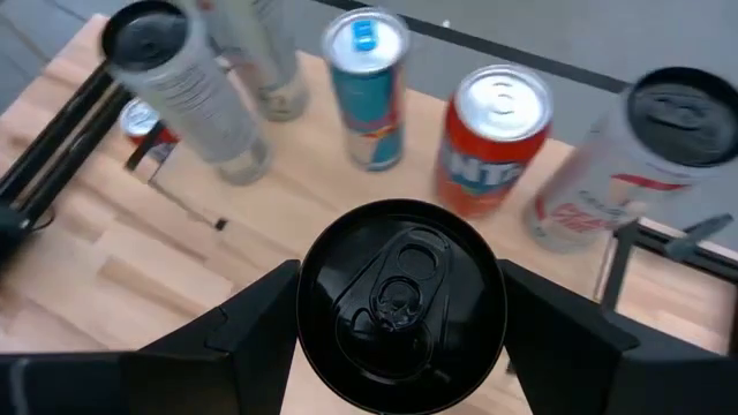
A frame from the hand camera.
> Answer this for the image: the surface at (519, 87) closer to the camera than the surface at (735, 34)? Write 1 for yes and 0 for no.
1
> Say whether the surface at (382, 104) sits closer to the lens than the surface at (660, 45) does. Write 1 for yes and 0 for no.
1
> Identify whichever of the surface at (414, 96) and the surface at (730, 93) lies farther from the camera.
surface at (414, 96)
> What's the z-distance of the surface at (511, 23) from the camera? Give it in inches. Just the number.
65.2
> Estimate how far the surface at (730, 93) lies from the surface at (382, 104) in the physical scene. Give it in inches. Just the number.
7.0
